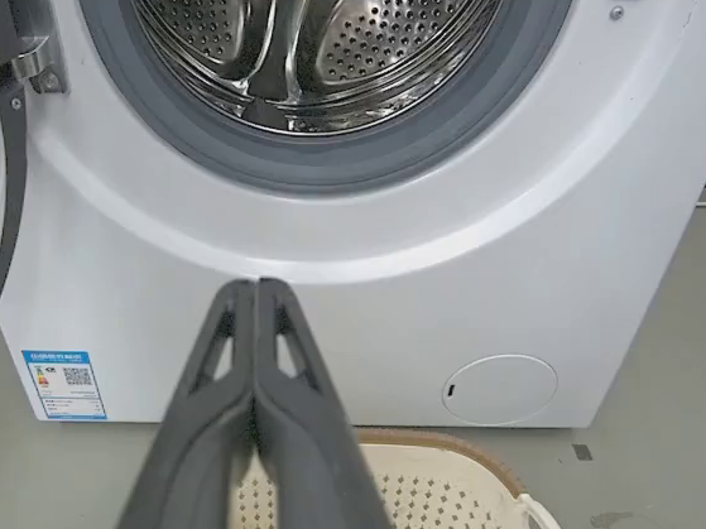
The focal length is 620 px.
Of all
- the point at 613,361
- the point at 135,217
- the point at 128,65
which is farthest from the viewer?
the point at 613,361

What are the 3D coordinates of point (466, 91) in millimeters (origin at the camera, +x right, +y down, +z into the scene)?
(82, -128, 469)

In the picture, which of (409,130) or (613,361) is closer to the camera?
(409,130)

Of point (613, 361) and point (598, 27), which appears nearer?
point (598, 27)

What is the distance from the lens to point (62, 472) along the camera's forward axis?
0.621 meters

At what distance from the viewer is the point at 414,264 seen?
1.759 feet

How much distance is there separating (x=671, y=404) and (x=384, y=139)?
1.680 ft

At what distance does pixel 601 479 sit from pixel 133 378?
498 millimetres

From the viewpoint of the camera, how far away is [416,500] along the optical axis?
54.1cm

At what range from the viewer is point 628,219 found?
51.9 cm

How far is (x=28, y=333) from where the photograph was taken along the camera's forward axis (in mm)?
554

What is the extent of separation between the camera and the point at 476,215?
20.67 inches

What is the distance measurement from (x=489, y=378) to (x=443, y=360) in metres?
0.055

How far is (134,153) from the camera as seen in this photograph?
47.0cm

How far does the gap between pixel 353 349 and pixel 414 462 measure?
120 mm

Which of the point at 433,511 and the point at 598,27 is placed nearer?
the point at 598,27

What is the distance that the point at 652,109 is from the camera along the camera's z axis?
0.461 metres

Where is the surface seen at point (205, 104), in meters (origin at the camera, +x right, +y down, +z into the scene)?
(-0.118, -0.127, 0.478)

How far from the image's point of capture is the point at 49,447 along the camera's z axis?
642 mm

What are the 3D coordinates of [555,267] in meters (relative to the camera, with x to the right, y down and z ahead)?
(0.167, 0.003, 0.546)

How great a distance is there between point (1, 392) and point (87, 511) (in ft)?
0.707

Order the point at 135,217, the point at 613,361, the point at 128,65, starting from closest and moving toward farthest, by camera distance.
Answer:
the point at 128,65 → the point at 135,217 → the point at 613,361

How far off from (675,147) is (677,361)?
433 mm
